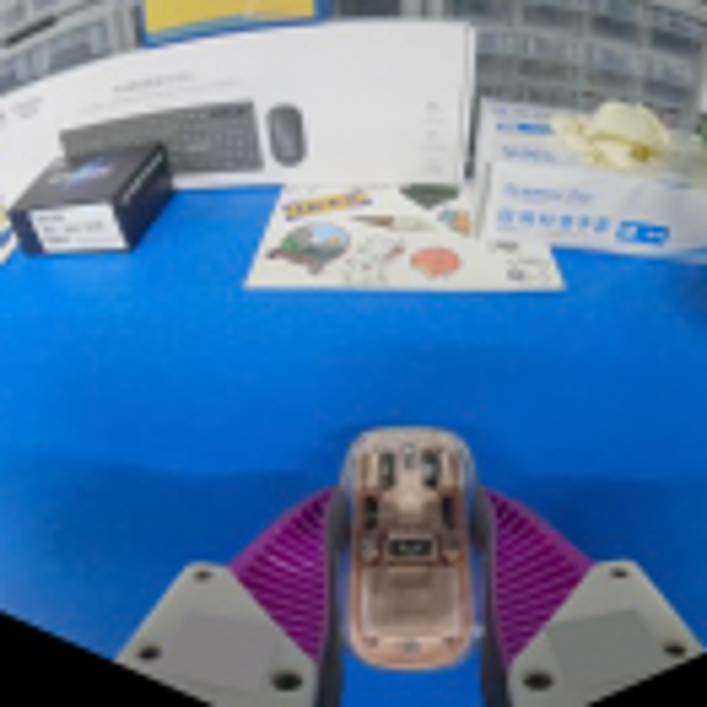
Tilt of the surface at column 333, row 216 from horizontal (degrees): 3
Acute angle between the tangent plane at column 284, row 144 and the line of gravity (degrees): 0
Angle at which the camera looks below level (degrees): 49
